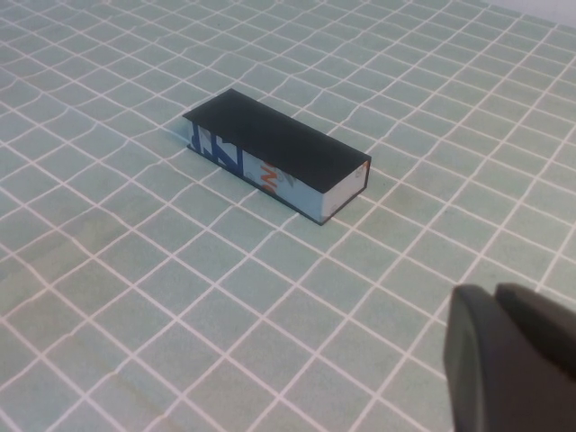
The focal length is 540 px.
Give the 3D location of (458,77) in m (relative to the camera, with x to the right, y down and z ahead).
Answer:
(0.224, -0.195, 0.715)

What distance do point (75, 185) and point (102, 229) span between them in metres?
0.07

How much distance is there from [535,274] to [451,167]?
0.15 meters

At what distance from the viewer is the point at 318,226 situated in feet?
1.64

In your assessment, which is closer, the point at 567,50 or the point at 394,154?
the point at 394,154

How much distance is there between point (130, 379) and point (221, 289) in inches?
3.92

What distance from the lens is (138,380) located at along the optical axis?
380 mm

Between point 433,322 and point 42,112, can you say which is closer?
point 433,322

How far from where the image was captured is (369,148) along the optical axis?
0.59 meters

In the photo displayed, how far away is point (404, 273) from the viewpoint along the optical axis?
0.46m

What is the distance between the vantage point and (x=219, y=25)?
813 millimetres

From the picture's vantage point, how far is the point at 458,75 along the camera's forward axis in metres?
0.72

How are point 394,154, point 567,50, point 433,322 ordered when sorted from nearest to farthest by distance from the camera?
1. point 433,322
2. point 394,154
3. point 567,50

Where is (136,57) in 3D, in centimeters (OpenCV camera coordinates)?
(-19.9, -22.7, 73.1)

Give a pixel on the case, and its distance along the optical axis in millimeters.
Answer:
(278, 148), 509 millimeters

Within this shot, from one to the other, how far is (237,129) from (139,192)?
112 millimetres

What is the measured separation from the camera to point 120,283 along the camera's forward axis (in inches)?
17.44

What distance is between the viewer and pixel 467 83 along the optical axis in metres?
0.71
